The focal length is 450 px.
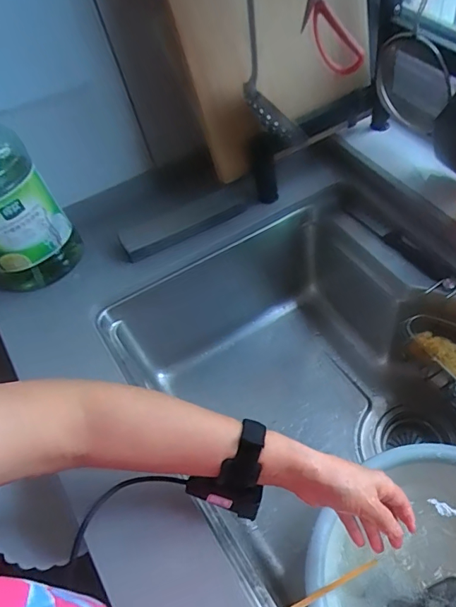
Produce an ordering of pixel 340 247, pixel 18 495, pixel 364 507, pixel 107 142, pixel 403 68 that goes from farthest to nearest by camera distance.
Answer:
pixel 107 142 > pixel 340 247 > pixel 403 68 > pixel 18 495 > pixel 364 507

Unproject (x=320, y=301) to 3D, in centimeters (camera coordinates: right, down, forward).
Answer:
(18.6, 0.1, 85.6)

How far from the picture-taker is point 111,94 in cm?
79.9

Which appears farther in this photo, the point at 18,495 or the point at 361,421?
the point at 361,421

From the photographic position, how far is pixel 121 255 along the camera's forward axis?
0.738 m

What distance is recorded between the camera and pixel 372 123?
31.33 inches

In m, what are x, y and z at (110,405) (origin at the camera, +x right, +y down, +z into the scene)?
(-0.090, 0.085, 0.374)

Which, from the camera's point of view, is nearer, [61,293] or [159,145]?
[61,293]

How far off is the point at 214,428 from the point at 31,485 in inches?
14.25

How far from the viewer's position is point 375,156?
2.621 ft

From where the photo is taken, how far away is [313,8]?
1.484 feet

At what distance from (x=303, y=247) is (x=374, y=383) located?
27.3cm

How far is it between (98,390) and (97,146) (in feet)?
2.280

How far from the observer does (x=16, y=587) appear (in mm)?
260

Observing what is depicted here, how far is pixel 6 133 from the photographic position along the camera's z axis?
0.651m

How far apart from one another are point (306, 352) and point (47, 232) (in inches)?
17.65

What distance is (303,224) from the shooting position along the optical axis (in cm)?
77.0

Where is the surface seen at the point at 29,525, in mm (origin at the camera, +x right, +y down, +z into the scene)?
(-258, 301, 616)

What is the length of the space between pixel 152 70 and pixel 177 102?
0.385 feet

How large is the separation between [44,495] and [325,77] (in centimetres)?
70.7

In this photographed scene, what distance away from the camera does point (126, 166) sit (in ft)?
3.412

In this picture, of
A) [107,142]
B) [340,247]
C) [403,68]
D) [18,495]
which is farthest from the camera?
[107,142]

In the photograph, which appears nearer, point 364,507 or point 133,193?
point 364,507
